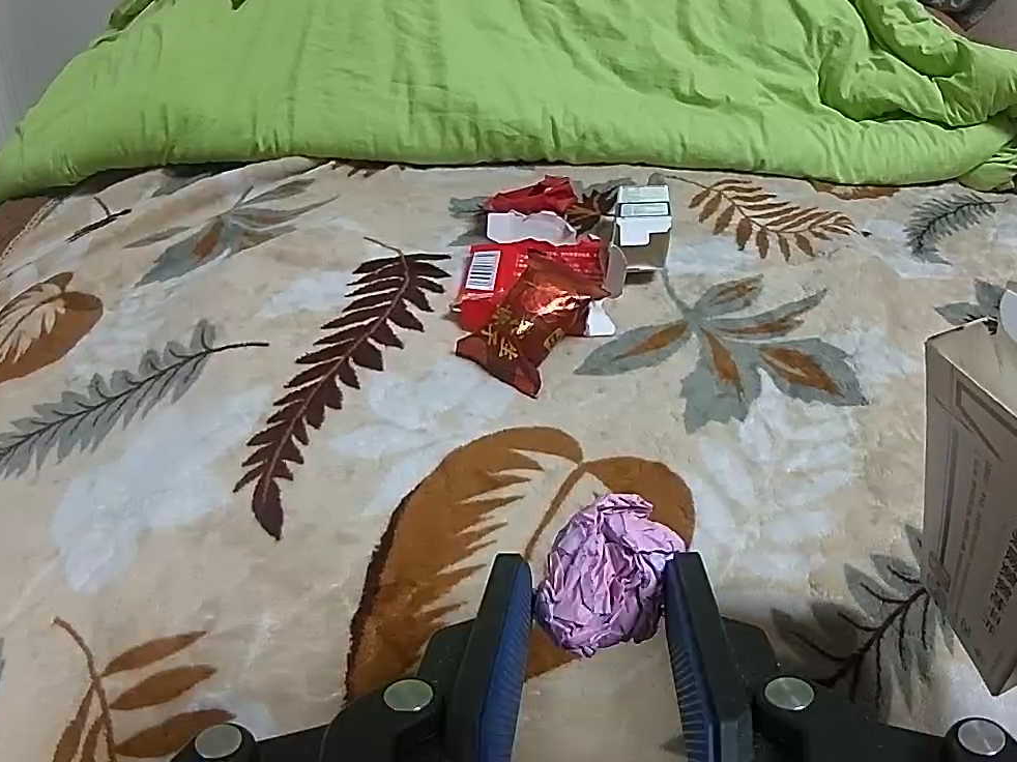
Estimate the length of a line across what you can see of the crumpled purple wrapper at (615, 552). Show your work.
Real size ≈ 3.5 cm
Edges: (579, 656), (636, 495)
Size in pixels = √((636 − 579)² + (656 − 495)²) = 171 px
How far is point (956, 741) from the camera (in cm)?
6.5
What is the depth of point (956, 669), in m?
0.206
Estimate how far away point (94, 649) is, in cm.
17.3
